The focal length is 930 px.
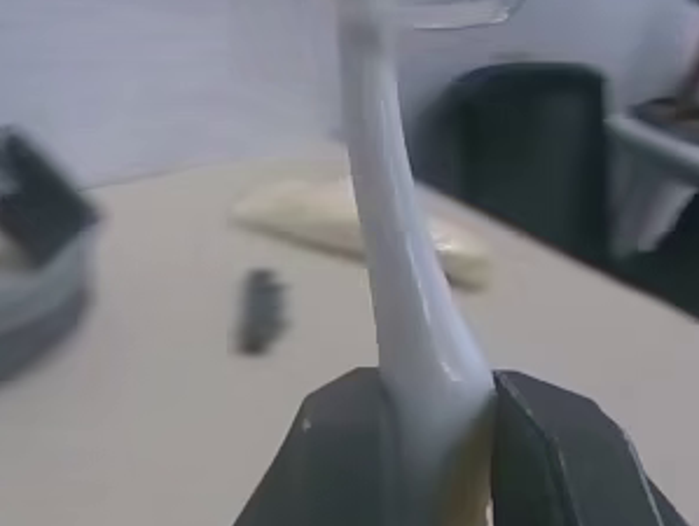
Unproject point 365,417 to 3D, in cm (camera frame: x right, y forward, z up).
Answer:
(0.1, 8.1, -1.4)

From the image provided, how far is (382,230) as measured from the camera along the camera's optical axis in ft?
0.327

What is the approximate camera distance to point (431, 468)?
90mm

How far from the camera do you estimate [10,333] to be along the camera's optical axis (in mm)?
499

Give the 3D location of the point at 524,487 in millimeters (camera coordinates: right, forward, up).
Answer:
(15, 76, -19)

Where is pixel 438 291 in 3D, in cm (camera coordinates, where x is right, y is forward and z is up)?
(0.9, 9.6, -0.3)

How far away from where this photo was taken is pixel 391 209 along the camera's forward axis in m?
0.100

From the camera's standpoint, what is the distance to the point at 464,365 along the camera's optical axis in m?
0.093

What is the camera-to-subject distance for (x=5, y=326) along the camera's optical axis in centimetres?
49.5

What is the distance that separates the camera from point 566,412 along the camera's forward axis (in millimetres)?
81

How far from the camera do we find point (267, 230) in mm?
720

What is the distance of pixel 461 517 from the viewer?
91 millimetres
